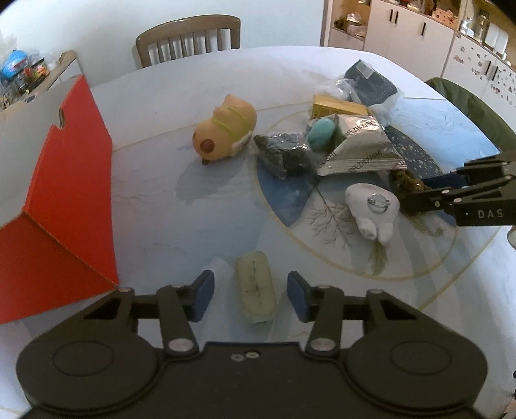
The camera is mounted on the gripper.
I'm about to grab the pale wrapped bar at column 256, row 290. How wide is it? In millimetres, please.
23
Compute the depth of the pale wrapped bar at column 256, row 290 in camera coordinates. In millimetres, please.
146
